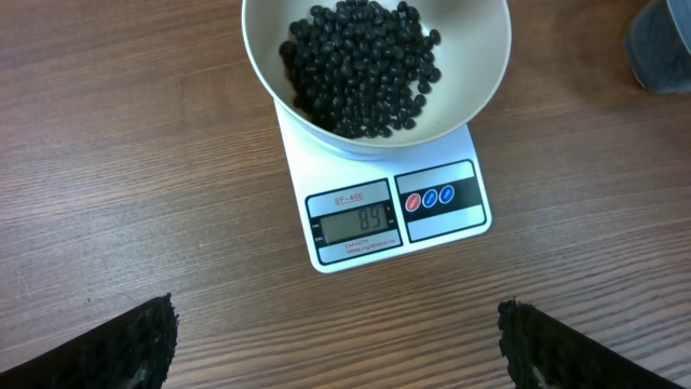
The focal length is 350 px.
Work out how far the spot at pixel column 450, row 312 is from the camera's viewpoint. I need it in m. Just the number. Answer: 0.288
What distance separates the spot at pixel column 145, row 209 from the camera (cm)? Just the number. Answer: 28.5
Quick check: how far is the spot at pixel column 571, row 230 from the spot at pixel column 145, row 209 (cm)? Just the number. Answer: 36.5
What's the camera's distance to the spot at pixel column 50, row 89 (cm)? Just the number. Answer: 29.7
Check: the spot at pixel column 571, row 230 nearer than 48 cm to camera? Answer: yes
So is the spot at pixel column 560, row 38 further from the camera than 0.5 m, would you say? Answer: no
